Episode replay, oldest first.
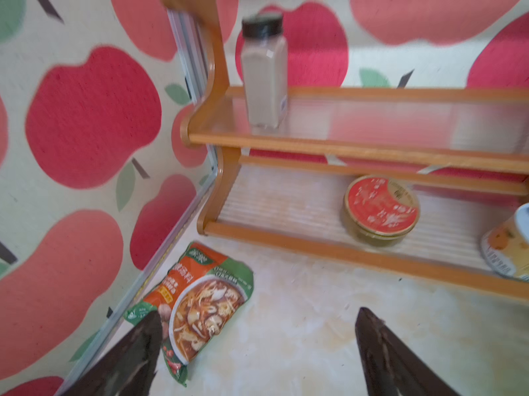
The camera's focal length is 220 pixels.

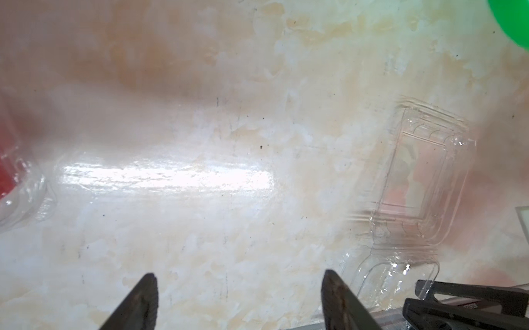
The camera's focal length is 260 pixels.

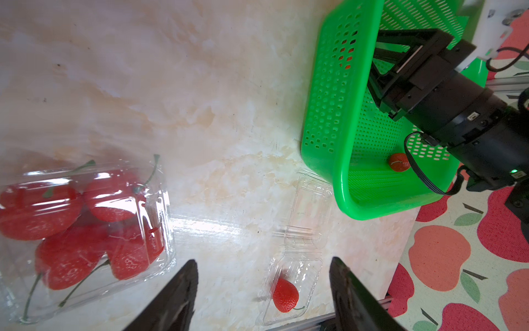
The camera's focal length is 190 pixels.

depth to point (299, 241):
12.4 inches
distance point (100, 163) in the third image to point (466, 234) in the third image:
34.7 inches
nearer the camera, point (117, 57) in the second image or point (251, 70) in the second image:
point (117, 57) in the second image
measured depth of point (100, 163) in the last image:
6.1 inches
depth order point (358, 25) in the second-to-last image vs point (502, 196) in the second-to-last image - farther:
point (502, 196) in the second-to-last image
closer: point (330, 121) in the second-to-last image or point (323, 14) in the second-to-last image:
point (323, 14) in the second-to-last image
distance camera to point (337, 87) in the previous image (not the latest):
7.1 inches
